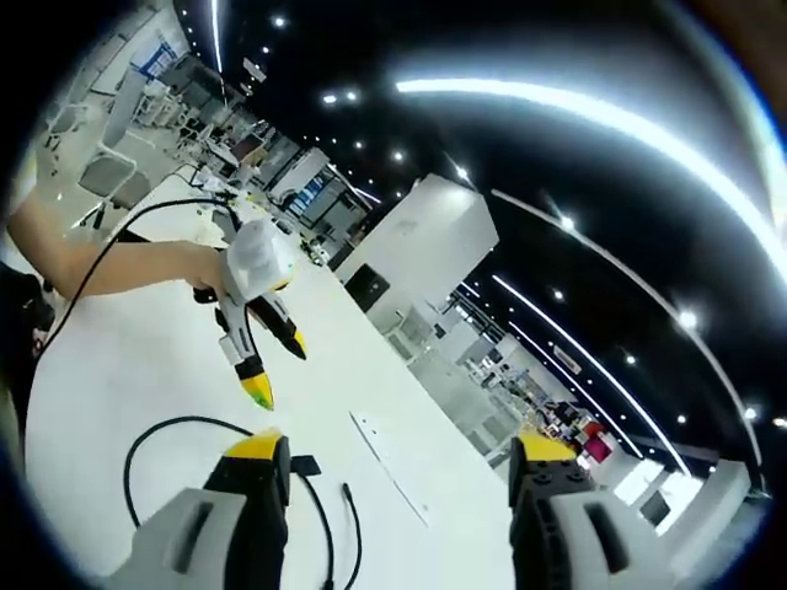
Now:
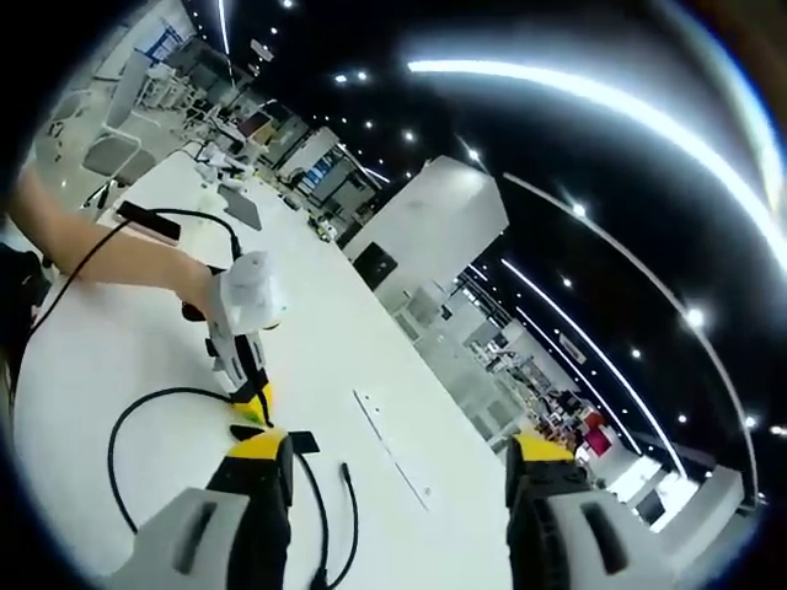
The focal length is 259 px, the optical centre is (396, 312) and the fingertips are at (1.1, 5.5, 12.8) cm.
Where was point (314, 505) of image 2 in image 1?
[319, 523]
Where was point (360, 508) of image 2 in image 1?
[363, 525]
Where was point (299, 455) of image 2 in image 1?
[303, 477]
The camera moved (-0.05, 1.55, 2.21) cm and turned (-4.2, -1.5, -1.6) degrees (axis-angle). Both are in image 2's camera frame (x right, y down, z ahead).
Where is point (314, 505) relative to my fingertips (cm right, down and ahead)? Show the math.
Same point in image 1: (319, 523)
Lens distortion: too large to triangulate
Depth ≈ 23.1 cm
Right of the camera ≈ -9.6 cm
Down from the camera ≈ 22.7 cm
Offset = (right, down, depth) - fingertips = (-9.6, 22.7, 23.1) - (1.1, 5.5, 12.8) = (-10.7, 17.2, 10.3) cm
Between the fingers? no
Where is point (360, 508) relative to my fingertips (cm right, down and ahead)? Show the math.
Same point in image 1: (363, 525)
Lens distortion: too large to triangulate
Depth ≈ 27.5 cm
Right of the camera ≈ -4.8 cm
Down from the camera ≈ 26.5 cm
Offset = (right, down, depth) - fingertips = (-4.8, 26.5, 27.5) - (1.1, 5.5, 12.8) = (-5.9, 21.0, 14.7) cm
Between the fingers? no
